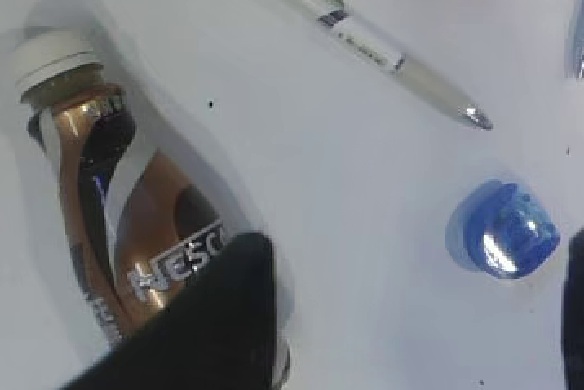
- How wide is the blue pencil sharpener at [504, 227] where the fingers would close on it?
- I'd put it at 4.1 centimeters.
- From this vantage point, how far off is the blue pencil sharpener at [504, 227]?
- Roughly 36.6 centimeters.
